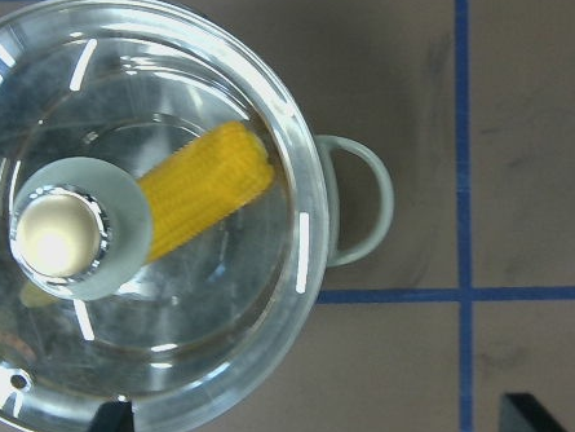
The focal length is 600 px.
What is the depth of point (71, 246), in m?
0.26
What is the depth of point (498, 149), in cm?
43.4
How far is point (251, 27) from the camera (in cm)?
44.4
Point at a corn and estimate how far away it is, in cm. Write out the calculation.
Location: (220, 172)
Endpoints: (174, 153), (216, 222)
Span in the image = sqrt((216 - 174)**2 + (222 - 153)**2) = 81 px
Physical span ~ 4.9 cm
Depth = focal length * physical span / span in the image = 600 * 4.9 / 81 = 36.3 cm
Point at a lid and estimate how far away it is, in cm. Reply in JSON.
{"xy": [111, 79], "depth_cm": 38.7}
